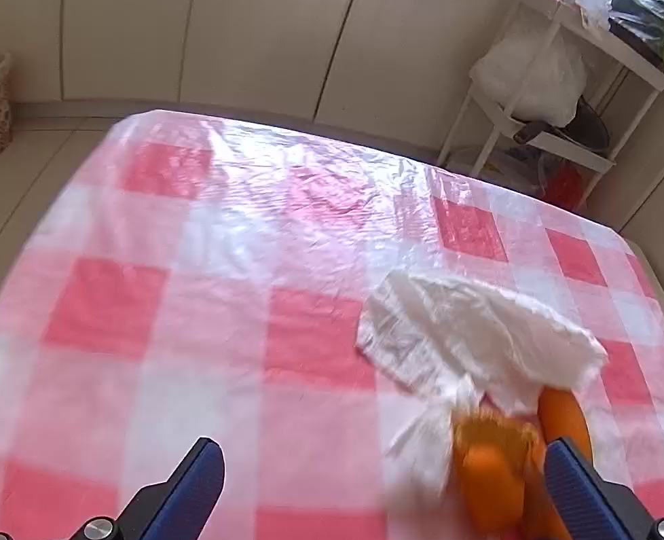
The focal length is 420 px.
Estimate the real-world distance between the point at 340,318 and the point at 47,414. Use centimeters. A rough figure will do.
15cm.
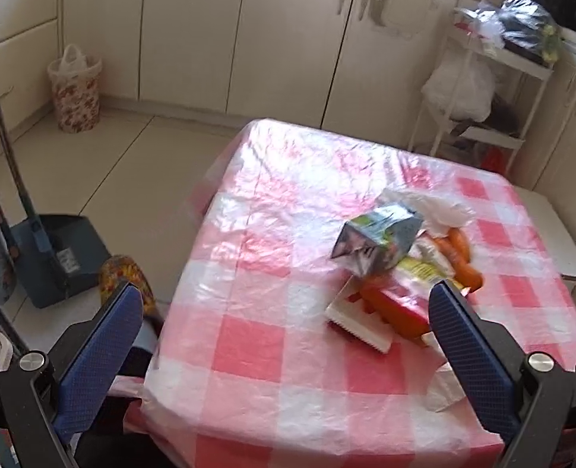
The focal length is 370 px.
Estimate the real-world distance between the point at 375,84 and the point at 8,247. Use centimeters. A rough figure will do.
124cm.
